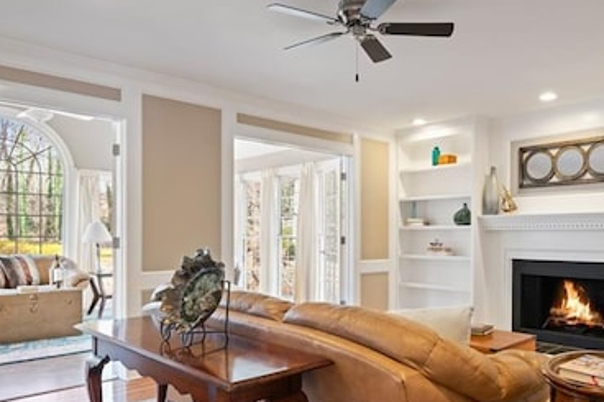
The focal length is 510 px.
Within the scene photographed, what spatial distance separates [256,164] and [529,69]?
516 centimetres

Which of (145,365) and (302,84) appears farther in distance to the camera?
(302,84)

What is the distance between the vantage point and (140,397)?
3738 millimetres

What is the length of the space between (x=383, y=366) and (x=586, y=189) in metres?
4.15

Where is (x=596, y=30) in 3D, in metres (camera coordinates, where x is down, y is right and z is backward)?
(-1.12, 1.94, -3.20)

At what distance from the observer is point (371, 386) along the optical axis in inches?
66.0

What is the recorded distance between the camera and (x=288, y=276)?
7926 millimetres

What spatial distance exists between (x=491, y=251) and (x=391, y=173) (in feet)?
5.41

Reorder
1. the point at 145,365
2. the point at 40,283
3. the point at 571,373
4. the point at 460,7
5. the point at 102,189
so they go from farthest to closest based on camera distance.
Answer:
the point at 102,189
the point at 40,283
the point at 460,7
the point at 145,365
the point at 571,373

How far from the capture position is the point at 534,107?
16.9 ft

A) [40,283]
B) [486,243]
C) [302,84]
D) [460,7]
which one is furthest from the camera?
[40,283]

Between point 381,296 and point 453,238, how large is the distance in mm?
1157

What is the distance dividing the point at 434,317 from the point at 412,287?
4.12 metres

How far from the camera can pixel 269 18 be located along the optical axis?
129 inches

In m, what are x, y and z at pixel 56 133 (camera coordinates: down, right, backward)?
(-0.96, -3.58, -8.15)

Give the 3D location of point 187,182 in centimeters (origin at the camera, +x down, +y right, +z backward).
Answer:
(-15, -99, -470)

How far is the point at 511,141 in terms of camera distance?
5.47 meters

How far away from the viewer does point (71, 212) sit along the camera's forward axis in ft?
27.1

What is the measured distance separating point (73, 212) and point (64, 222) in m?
0.19

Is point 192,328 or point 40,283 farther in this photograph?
point 40,283

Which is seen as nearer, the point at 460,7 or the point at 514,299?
the point at 460,7

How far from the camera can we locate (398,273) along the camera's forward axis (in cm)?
635

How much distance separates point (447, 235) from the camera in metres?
6.15
